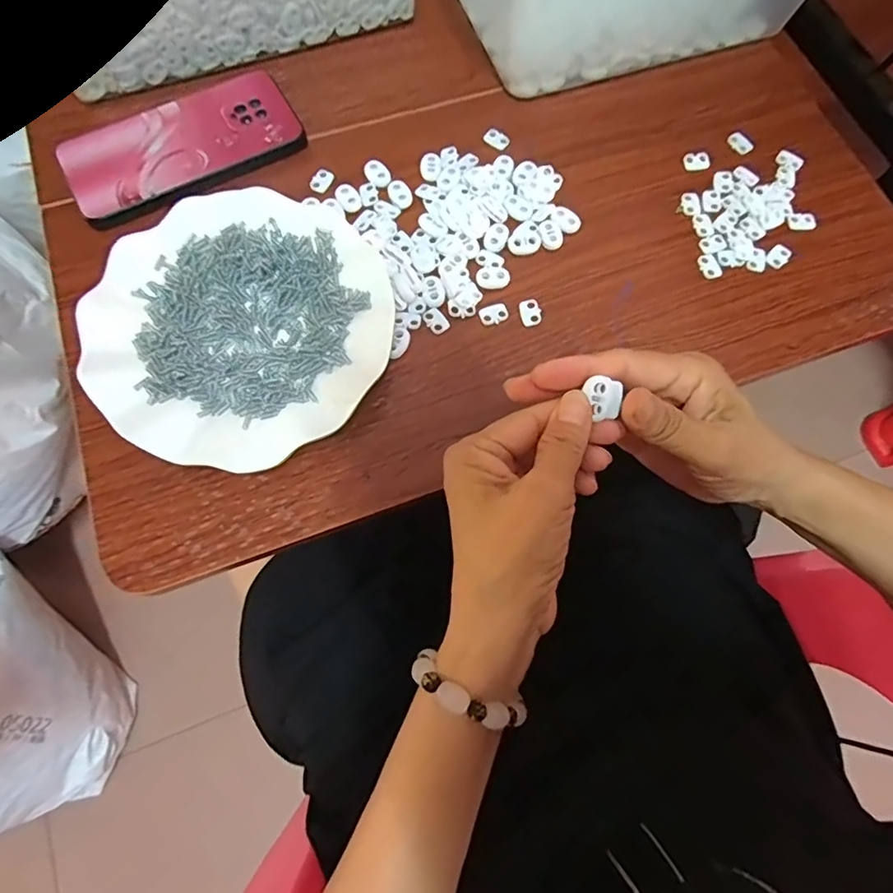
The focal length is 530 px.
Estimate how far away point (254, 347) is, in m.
0.328
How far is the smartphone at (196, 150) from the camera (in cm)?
38.8
